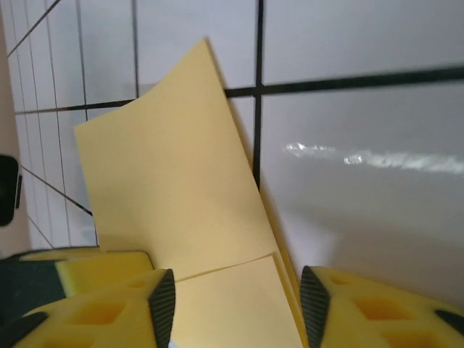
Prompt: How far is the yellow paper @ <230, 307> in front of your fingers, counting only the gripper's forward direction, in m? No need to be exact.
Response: 0.02 m ahead.

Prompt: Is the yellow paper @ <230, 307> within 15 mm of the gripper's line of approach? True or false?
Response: false

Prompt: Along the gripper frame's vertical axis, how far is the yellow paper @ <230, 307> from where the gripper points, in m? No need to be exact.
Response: Shift 0.04 m down.

